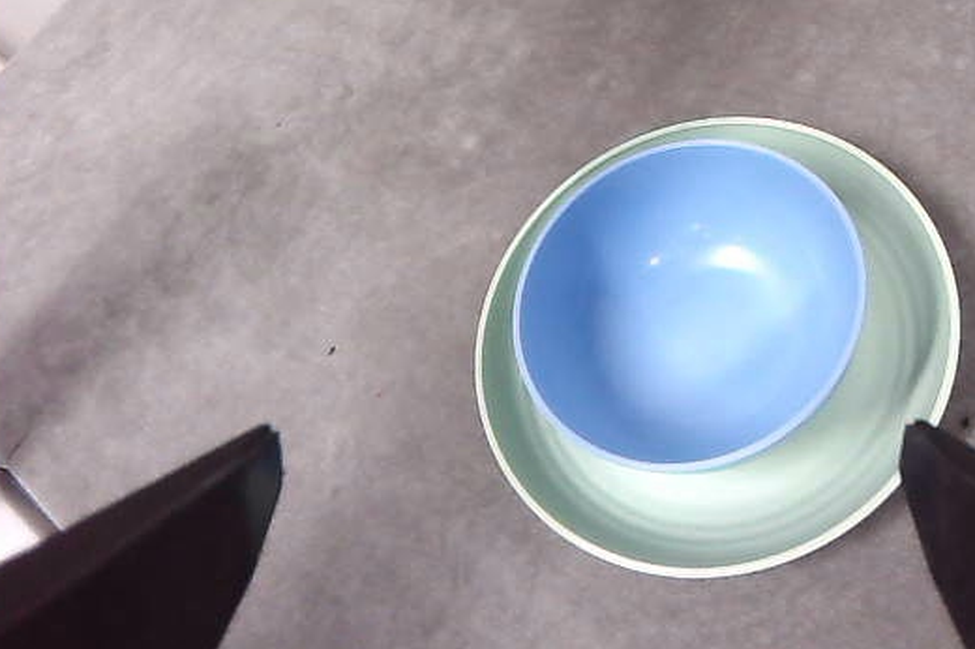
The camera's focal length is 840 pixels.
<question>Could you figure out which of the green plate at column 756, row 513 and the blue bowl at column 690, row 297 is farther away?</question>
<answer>the blue bowl</answer>
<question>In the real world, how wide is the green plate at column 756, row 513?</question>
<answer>about 19.8 cm</answer>
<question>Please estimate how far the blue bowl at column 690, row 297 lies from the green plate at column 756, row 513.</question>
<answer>about 9.8 cm</answer>
